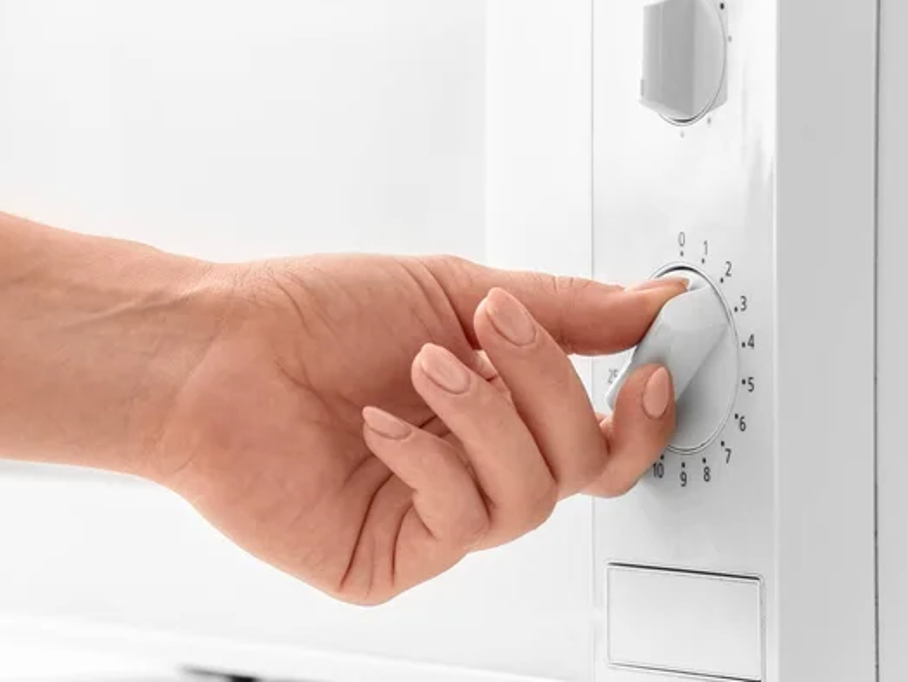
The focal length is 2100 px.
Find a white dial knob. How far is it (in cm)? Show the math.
Pixel: (692, 360)
Opposite edges: (690, 269), (694, 452)
Size in pixels = √((694 − 690)² + (452 − 269)²) = 183 px
Real size ≈ 4.8 cm
Distance from the camera = focal length × real size / size in pixels = 2100 × 4.8 / 183 = 55.1 cm
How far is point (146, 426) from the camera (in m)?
0.60
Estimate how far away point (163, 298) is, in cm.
61.4
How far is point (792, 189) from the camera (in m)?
0.53
